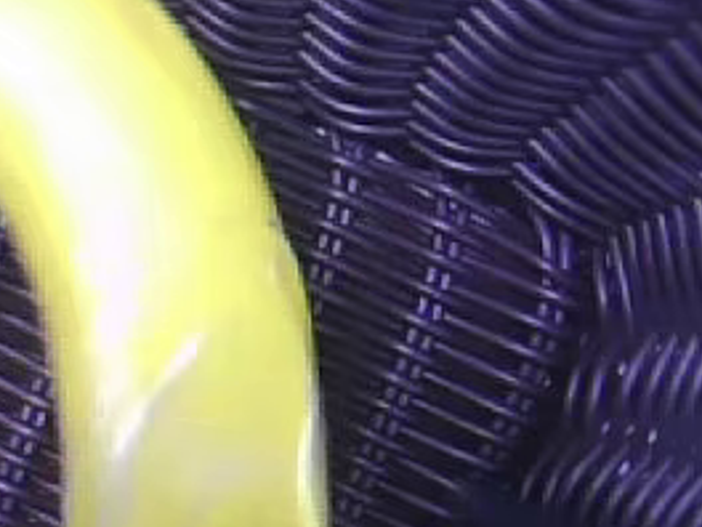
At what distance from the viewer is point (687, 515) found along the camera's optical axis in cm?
19.7

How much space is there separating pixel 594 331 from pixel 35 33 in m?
0.14

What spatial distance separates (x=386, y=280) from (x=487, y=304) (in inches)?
0.74

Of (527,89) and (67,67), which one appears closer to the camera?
(67,67)

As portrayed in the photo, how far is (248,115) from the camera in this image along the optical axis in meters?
0.24

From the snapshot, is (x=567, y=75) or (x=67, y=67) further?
(x=567, y=75)

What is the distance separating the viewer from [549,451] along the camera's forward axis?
24.0cm

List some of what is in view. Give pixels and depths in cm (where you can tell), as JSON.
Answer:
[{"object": "woven basket floor", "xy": [684, 270], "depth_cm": 21.6}, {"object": "banana", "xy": [155, 485]}]

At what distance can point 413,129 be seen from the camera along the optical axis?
235 millimetres

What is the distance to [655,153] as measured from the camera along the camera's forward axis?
0.21 metres

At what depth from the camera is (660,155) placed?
0.21m

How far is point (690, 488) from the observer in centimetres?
20.0

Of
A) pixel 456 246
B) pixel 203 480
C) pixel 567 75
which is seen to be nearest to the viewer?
pixel 203 480

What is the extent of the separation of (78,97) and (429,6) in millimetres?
83

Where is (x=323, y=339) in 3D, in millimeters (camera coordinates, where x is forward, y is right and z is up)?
(242, -5, -14)

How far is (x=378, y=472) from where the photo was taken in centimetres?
24.3

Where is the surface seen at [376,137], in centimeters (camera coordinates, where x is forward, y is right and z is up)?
(24.1, 0.4, 2.3)

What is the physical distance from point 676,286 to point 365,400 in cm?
5.8
